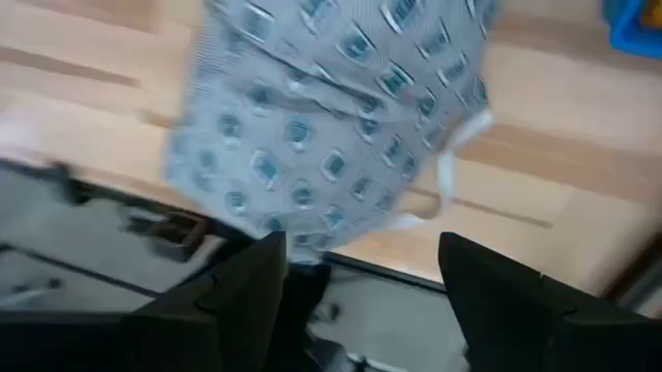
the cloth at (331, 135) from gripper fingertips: 8.7 cm
